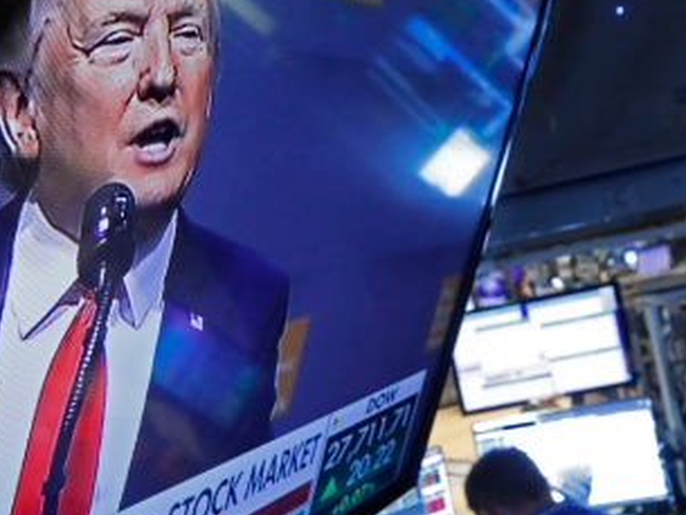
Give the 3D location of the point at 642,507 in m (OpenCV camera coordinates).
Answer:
(1.03, 0.87, 3.27)

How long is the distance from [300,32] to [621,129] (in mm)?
1660

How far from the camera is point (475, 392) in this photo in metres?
3.38

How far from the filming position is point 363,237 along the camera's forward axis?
1344mm

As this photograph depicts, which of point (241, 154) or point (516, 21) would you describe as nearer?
point (241, 154)

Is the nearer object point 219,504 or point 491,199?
point 219,504

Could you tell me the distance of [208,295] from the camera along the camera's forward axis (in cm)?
105

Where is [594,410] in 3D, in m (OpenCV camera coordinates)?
(0.84, 0.52, 3.18)

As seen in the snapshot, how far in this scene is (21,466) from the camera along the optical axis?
2.74ft

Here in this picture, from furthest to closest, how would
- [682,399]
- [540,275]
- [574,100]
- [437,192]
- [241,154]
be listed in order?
[540,275] → [682,399] → [574,100] → [437,192] → [241,154]

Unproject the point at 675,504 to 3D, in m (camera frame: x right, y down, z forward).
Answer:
(1.11, 0.83, 3.16)

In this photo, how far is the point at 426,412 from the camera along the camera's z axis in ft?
5.81

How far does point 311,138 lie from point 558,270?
23.2 feet

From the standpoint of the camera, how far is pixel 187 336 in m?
1.04

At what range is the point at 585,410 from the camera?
3.18m

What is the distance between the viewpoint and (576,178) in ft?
8.54

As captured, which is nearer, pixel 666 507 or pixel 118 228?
pixel 118 228

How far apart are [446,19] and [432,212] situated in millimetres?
298

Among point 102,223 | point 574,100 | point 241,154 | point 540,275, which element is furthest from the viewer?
point 540,275

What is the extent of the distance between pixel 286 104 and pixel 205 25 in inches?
6.8

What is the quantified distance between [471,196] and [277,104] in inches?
24.4

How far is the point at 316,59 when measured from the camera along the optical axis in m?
1.11

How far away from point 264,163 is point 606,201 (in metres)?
1.72
